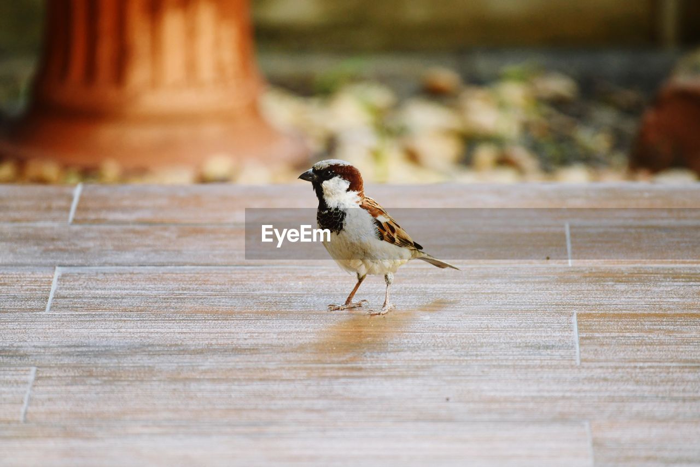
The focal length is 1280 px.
farther of the house sparrow at 360,229 and the surface at 635,190:
The surface at 635,190.
camera depth of the surface at 51,279:
112.4 centimetres.
the surface at 350,342 depth from viewpoint:
103.3 centimetres.
camera depth of the surface at 189,272:
113.9 centimetres.
the house sparrow at 360,229 to the surface at 51,279 dist:
29.9 centimetres.
